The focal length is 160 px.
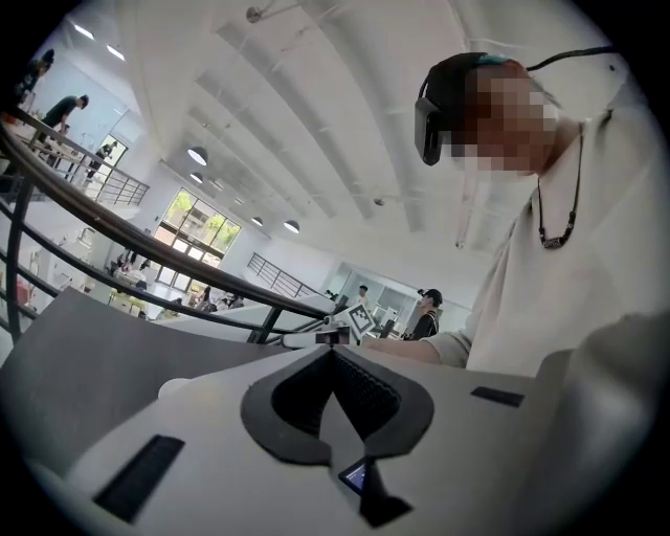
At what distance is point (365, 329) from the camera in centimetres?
33.3

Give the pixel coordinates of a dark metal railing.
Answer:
[199, 273]

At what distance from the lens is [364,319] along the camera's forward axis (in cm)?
34.9

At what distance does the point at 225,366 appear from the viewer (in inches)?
15.05
